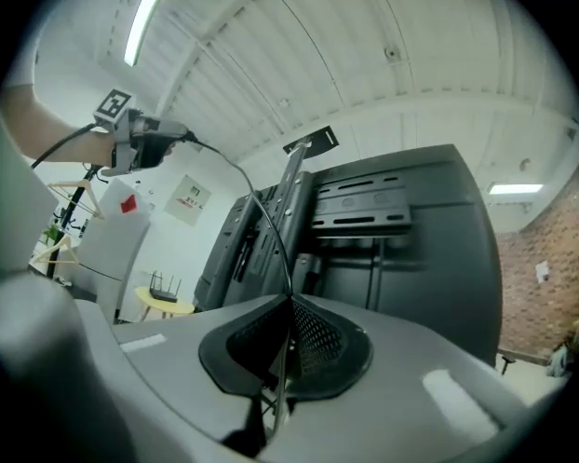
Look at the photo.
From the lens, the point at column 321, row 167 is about 1.93 metres away.
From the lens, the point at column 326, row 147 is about 0.57 metres away.
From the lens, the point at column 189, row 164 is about 1.61 metres away.
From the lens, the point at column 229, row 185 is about 2.16 metres away.
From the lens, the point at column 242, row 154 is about 2.03 metres away.
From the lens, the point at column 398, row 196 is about 0.21 metres away.
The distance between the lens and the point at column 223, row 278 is 0.36 metres.
